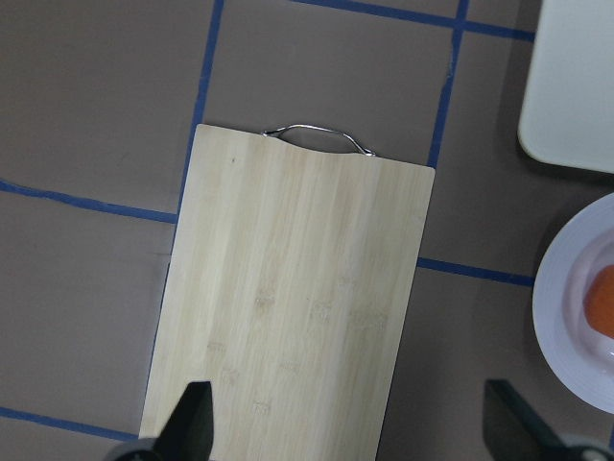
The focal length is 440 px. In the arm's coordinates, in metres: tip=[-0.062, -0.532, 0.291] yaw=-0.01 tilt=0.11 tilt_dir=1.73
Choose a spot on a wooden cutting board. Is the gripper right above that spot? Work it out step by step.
Wooden cutting board: pixel (297, 240)
Where the gripper would land: (330, 288)
Error right in the image ≈ -0.031 m
Error up in the image ≈ 0.050 m
Image right, in the arm's axes = (cos(yaw), sin(yaw)) = (cos(-0.01), sin(-0.01)) = (1.000, -0.010)
Image up, in the arm's axes = (-sin(yaw), cos(yaw)) = (0.010, 1.000)
Move = error right × image right + error up × image up = -0.031 × (1.000, -0.010) + 0.050 × (0.010, 1.000) = (-0.030, 0.050) m
Target = tip + move = (-0.062, -0.532) + (-0.030, 0.050) = (-0.092, -0.482) m
Length of the move = √((-0.030)² + 0.050²) = 0.058 m
Lined up (within 0.02 m)? 0.058 ≥ 0.02, so no
